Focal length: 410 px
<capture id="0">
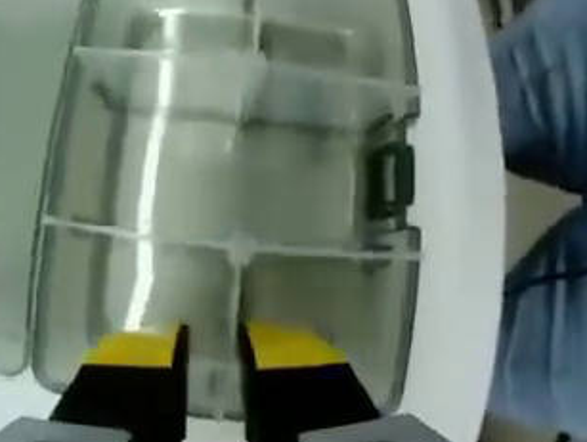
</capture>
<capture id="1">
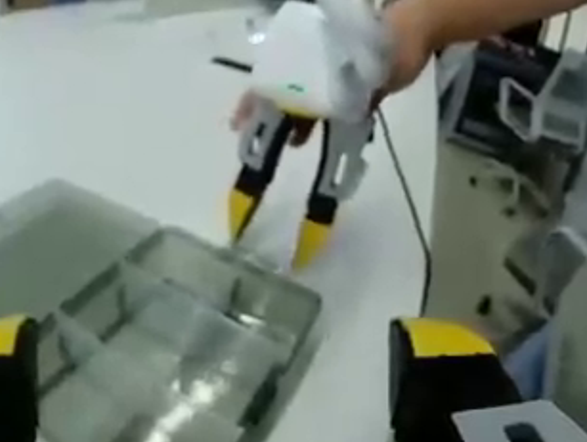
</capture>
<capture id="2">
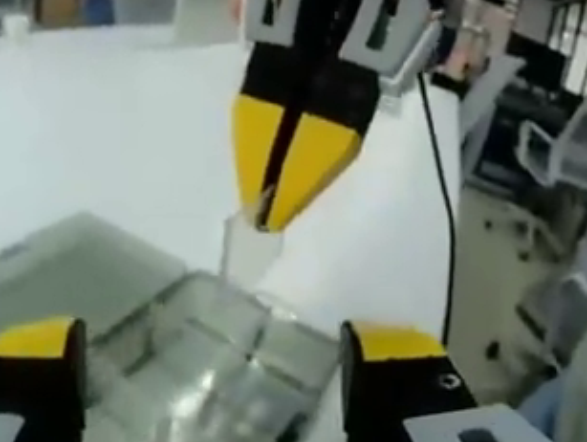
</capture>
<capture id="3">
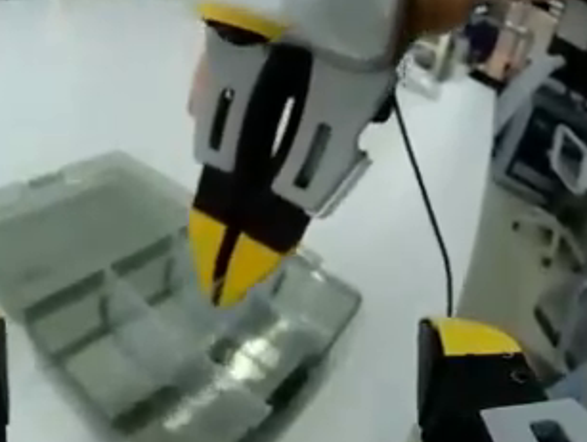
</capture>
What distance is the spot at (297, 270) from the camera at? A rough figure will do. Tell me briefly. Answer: Its depth is about 27 centimetres.
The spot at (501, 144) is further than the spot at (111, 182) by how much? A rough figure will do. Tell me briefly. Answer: I'd say 239 centimetres.
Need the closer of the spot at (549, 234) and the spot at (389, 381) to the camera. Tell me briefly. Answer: The nearer one is the spot at (389, 381).
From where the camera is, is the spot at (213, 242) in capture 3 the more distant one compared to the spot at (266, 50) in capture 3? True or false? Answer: true
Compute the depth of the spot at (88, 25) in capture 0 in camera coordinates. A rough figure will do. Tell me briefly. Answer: Depth: 12 centimetres.
